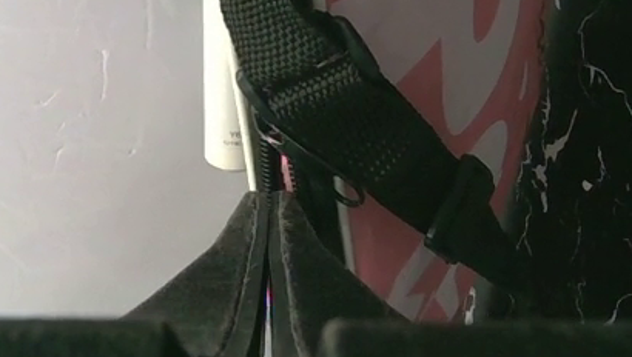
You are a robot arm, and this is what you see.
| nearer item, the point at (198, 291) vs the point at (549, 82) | The point at (198, 291) |
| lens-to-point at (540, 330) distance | 3.5 cm |
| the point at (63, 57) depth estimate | 71.2 cm |
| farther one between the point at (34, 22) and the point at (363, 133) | The point at (34, 22) |
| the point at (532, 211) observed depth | 38.8 cm |
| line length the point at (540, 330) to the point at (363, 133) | 9.9 cm |
